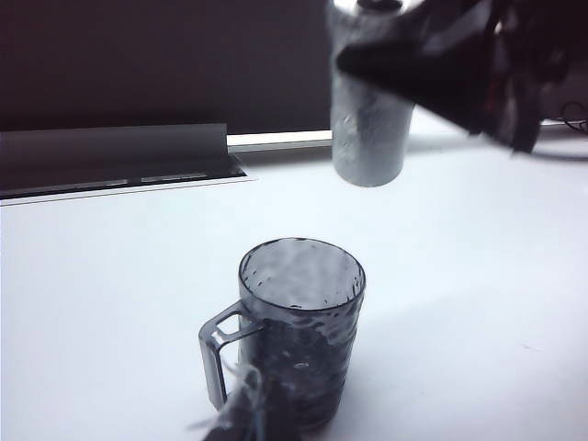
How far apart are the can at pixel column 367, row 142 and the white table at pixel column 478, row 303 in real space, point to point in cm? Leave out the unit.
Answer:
21.2
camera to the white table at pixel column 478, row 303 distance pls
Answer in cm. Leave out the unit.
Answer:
39.4
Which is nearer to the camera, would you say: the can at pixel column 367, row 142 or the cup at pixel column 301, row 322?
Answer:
cup
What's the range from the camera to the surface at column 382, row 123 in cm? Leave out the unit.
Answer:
26.6
